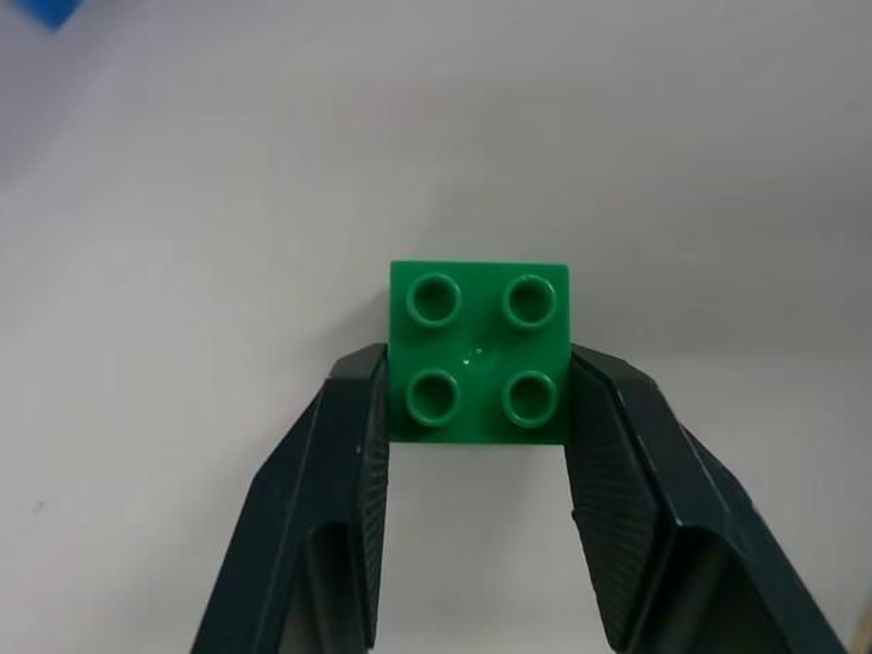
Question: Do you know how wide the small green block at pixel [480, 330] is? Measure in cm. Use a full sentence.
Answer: In reality, the small green block at pixel [480, 330] is 3.1 cm wide.

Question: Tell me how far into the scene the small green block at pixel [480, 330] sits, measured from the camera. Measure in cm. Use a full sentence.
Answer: The small green block at pixel [480, 330] has a depth from the camera of 9.2 cm.

